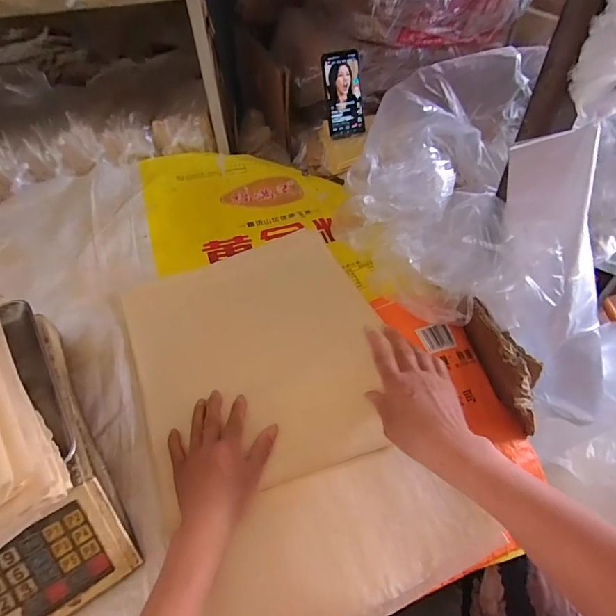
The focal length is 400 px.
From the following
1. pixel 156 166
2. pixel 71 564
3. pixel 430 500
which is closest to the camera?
pixel 71 564

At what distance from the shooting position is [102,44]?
1091mm

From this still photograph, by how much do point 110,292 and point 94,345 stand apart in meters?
0.095

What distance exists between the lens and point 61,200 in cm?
76.8

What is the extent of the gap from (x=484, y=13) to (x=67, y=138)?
0.934 m

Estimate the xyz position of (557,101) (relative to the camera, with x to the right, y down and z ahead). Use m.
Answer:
(0.244, -0.202, 0.386)

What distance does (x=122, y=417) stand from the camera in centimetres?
48.8

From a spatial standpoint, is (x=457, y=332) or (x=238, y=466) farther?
(x=457, y=332)

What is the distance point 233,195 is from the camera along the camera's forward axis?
0.779 meters

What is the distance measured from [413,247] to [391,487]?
315mm

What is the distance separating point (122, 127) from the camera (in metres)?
0.822

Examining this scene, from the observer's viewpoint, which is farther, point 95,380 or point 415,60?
point 415,60

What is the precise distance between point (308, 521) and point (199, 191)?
24.53 inches

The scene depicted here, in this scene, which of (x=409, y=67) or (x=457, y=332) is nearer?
(x=457, y=332)

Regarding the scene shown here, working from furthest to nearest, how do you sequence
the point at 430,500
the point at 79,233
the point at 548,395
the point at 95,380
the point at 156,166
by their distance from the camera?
the point at 156,166
the point at 79,233
the point at 548,395
the point at 95,380
the point at 430,500

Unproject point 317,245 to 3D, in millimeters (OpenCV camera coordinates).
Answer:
(15, -103, 645)

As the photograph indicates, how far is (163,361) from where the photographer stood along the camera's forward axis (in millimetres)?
536

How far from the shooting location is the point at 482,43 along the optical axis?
912 mm

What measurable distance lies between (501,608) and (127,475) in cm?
43.9

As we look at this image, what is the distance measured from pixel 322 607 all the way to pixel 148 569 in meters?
0.170

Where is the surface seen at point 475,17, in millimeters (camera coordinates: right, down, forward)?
(365, -635, 862)

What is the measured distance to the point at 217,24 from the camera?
1099 mm

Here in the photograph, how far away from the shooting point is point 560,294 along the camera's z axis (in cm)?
44.8
